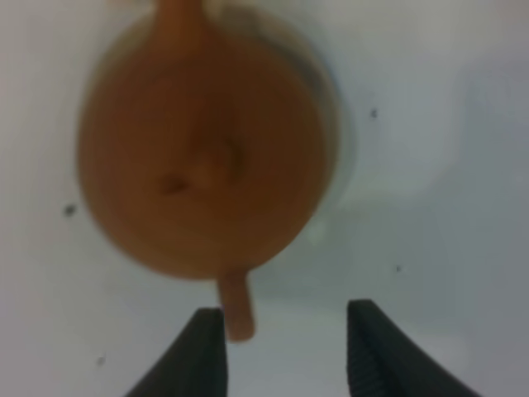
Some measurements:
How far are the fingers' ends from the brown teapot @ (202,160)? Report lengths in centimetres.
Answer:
around 6.3 cm
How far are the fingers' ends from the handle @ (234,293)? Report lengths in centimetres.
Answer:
around 6.4 cm
